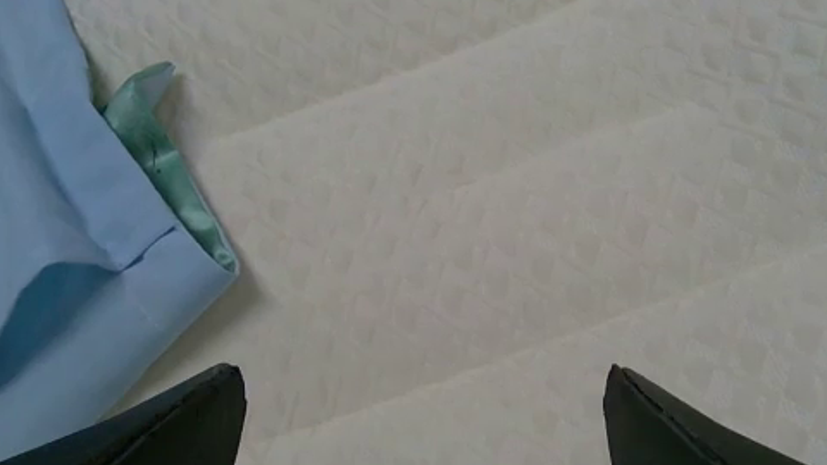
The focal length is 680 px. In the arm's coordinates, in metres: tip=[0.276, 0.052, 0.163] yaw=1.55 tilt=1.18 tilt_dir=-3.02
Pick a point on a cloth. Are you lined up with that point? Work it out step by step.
Cloth: pixel (50, 272)
Spot straight below the gripper: (502, 416)
Offset right in the image ≈ -0.134 m
Offset up in the image ≈ 0.043 m
Image right, in the arm's axes = (cos(yaw), sin(yaw)) = (cos(1.55), sin(1.55)) = (0.021, 1.000)
Image up, in the arm's axes = (-sin(yaw), cos(yaw)) = (-1.000, 0.021)
Move = offset right × image right + offset up × image up = -0.134 × (0.021, 1.000) + 0.043 × (-1.000, 0.021) = (-0.046, -0.133) m
Target = tip + move = (0.276, 0.052) + (-0.046, -0.133) = (0.230, -0.081) m
Length of the move = √((-0.046)² + (-0.133)²) = 0.141 m
Lined up (within 0.02 m)? 0.141 ≥ 0.02, so no
